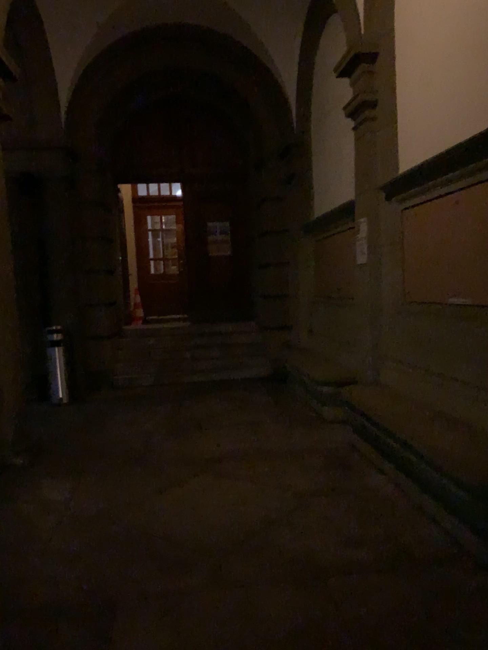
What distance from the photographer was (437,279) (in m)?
4.00

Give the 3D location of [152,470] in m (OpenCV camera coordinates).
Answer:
(-0.72, 1.20, 4.30)

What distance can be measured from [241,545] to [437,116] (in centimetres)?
314

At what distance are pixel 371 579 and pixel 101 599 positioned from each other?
1.29m

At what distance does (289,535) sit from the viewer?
3.10 meters

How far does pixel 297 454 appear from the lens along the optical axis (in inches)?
176

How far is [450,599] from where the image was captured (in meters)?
2.42

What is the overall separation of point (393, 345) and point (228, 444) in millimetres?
1694

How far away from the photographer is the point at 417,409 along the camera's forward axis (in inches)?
152

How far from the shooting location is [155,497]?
3742 millimetres

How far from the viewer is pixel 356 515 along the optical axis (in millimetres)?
3312

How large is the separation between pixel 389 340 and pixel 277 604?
2.86m

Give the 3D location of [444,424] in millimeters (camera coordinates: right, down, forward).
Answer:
(1260, 663, 3393)

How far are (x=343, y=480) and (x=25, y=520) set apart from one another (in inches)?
84.6

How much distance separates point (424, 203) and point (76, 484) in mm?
3348

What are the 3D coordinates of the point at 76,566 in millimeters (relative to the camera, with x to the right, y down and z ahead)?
(-884, 1319, 2883)

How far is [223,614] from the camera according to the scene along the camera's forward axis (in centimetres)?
239

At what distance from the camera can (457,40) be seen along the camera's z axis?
3.53 meters
